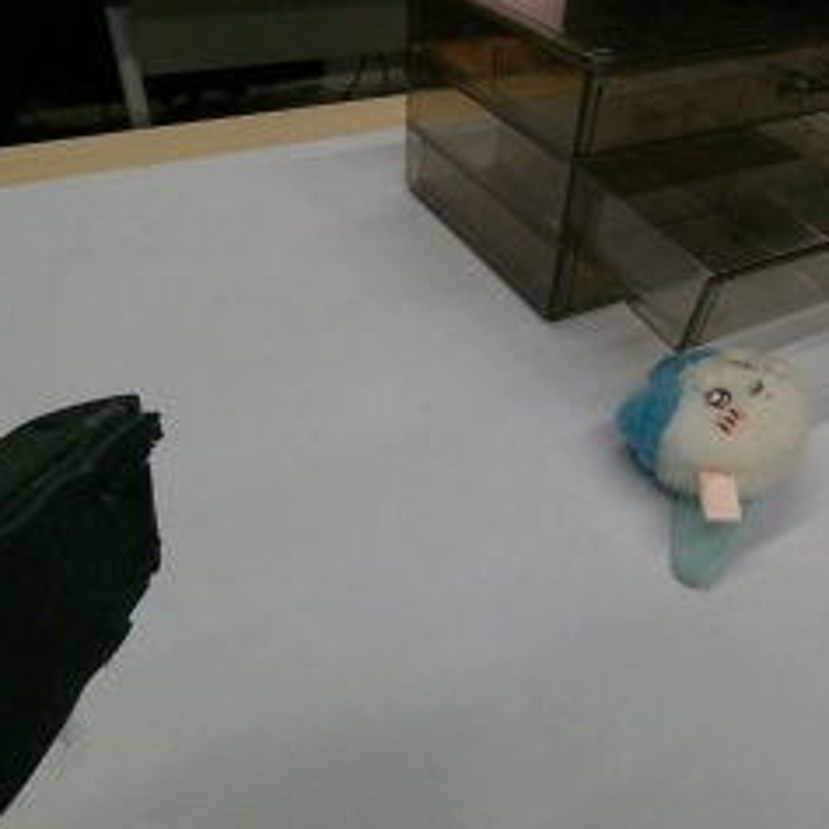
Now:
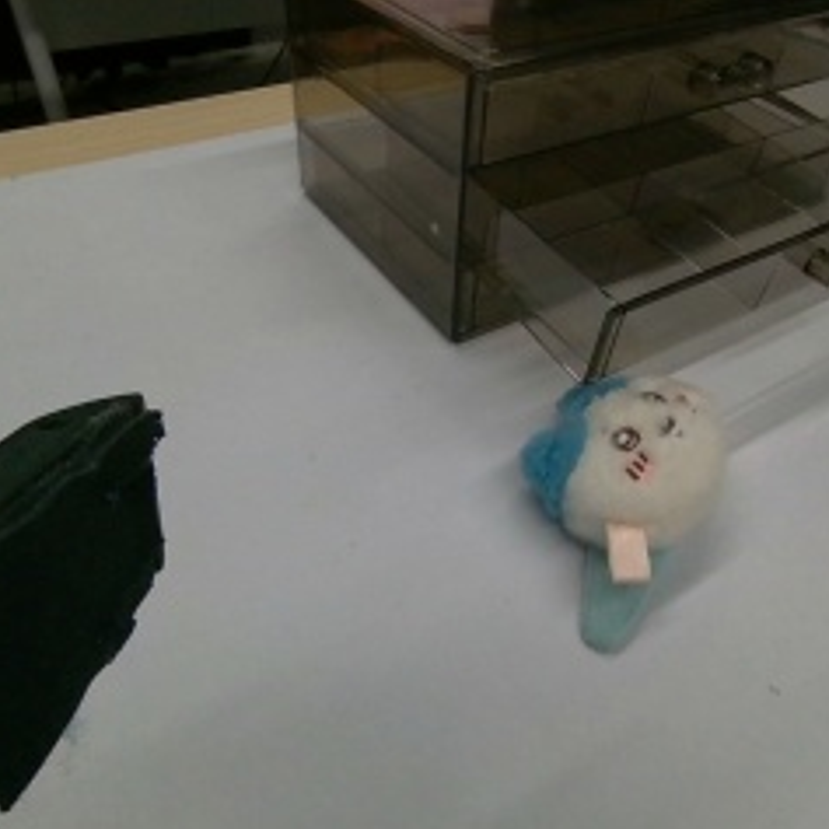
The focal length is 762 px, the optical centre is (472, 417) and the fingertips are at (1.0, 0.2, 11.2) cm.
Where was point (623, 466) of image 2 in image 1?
[716, 421]
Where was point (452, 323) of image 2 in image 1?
[549, 303]
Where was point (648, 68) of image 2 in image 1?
[740, 76]
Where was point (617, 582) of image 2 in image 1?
[709, 521]
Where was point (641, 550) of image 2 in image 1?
[732, 496]
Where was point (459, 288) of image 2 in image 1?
[560, 268]
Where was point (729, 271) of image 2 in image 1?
[816, 253]
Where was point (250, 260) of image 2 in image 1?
[351, 247]
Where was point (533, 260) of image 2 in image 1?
[634, 245]
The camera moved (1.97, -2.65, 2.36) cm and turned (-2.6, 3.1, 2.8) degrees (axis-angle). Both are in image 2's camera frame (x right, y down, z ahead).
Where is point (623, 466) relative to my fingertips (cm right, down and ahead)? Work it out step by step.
Same point in image 1: (716, 421)
Lens distortion: small
Without the rotation = (716, 421) rotated by (2.6, -3.1, -2.8) degrees = (671, 376)
Shift in y = 376 − 466 = -90 px
Pixels from centre = 376 − 417 = -41 px
Depth = (focal length × move down − pixels from centre × move ahead) ÷ shift = (762 × (-2.65) − (-41) × 2.36) ÷ (-90) = (-2019.3 − (-96.76)) ÷ (-90) = -1922.54 ÷ (-90) = 21.4 cm
Right of the camera = (x − centre x) × depth ÷ focal length = (623 − 472) × 21.4 ÷ 762 = 4.2 cm
Down from the camera = (y − centre y) × depth ÷ focal length = (466 − 417) × 21.4 ÷ 762 = 1.4 cm
From the fingertips = (right, down, depth) − fingertips = (4.2, 1.4, 21.4) − (1.0, 0.2, 11.2) = (3.2, 1.2, 10.2) cm
Between the fingers? no
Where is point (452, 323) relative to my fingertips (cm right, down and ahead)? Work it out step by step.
Same point in image 1: (549, 303)
Lens distortion: small
Without the rotation = (549, 303) rotated by (2.6, -3.1, -2.8) degrees = (501, 265)
Shift in y = 265 − 323 = -58 px
Pixels from centre = 265 − 417 = -152 px
Depth = (focal length × move down − pixels from centre × move ahead) ÷ shift = (762 × (-2.65) − (-152) × 2.36) ÷ (-58) = (-2019.3 − (-358.72)) ÷ (-58) = -1660.58 ÷ (-58) = 28.6 cm
Right of the camera = (x − centre x) × depth ÷ focal length = (452 − 472) × 28.6 ÷ 762 = -0.8 cm
Down from the camera = (y − centre y) × depth ÷ focal length = (323 − 417) × 28.6 ÷ 762 = -3.5 cm
From the fingertips = (right, down, depth) − fingertips = (-0.8, -3.5, 28.6) − (1.0, 0.2, 11.2) = (-1.8, -3.7, 17.4) cm
Between the fingers? no
